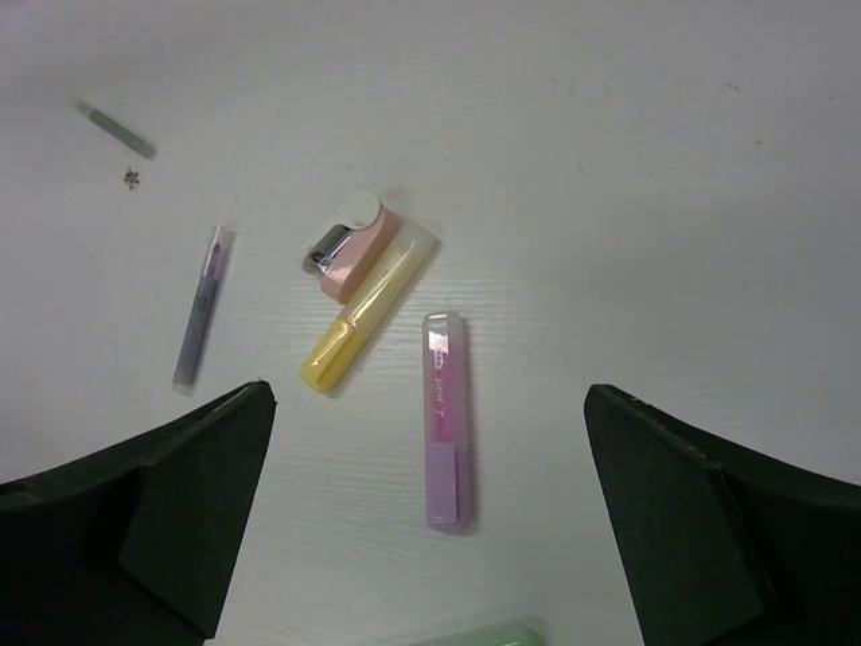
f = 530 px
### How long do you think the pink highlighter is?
It comes to about 4.6 inches.

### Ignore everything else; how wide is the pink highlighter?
1.0 inches or so.

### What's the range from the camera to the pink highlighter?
Depth: 11.1 inches.

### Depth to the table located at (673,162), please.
Roughly 11.5 inches.

